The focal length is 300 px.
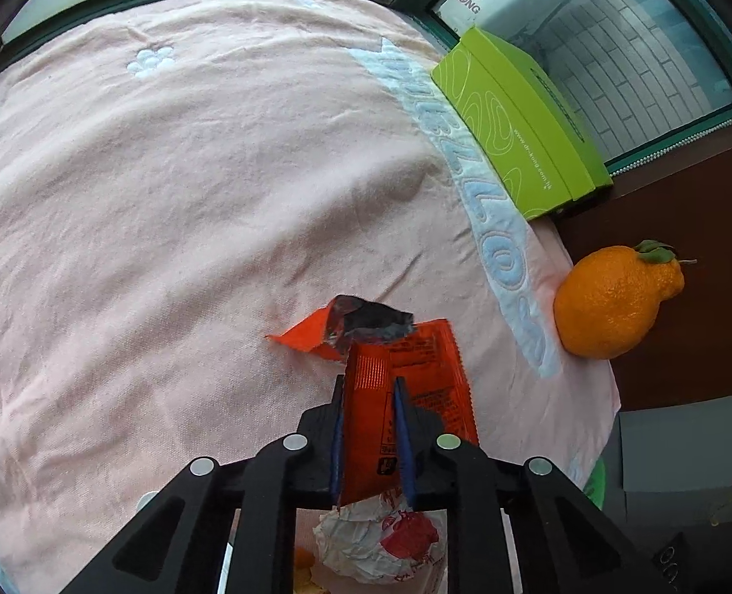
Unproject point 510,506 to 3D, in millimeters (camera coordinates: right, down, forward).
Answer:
(40, 57, 61)

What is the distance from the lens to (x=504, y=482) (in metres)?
0.064

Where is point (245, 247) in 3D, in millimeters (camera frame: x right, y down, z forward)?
(-58, -24, 139)

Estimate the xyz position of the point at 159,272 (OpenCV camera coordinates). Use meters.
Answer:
(-0.095, -0.012, 0.117)

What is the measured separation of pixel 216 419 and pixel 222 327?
42 millimetres

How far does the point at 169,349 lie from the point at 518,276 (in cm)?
26.4

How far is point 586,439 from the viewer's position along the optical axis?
257mm

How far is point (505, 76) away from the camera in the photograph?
0.710 ft

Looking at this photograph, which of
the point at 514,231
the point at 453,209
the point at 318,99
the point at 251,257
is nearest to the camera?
the point at 251,257

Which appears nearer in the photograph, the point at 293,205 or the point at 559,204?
the point at 293,205

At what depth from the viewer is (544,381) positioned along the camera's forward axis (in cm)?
23.3

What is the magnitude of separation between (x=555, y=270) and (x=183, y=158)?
1.074 feet

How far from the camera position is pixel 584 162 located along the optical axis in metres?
0.204

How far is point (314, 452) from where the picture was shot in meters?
0.076

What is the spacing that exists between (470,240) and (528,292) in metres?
0.081

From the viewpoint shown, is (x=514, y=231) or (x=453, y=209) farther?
(x=514, y=231)

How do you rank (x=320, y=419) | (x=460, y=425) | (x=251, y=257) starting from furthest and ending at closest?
(x=251, y=257) > (x=460, y=425) > (x=320, y=419)

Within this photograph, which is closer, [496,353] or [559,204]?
[496,353]

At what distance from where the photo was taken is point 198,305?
123 mm

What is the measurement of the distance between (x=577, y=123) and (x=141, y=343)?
1.428 ft

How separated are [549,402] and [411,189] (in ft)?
0.723

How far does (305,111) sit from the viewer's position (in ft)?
0.594

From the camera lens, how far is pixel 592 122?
2.047ft
